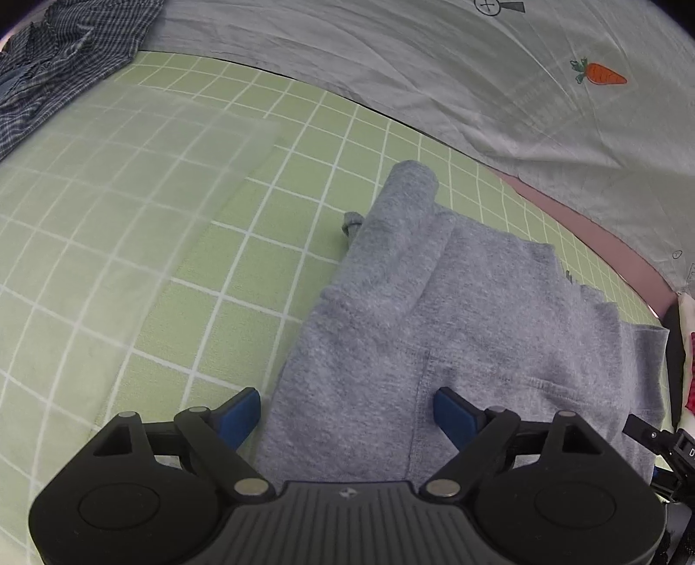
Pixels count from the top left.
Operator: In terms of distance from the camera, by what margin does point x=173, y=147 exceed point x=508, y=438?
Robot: Something like 12.1 centimeters.
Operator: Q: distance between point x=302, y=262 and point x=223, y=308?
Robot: Estimated: 5.8 centimeters.
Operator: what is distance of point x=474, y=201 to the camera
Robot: Looks like 30.2 centimeters.
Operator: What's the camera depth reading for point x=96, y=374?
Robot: Maybe 13.1 centimeters.
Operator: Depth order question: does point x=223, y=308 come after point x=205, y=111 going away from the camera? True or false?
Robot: False.
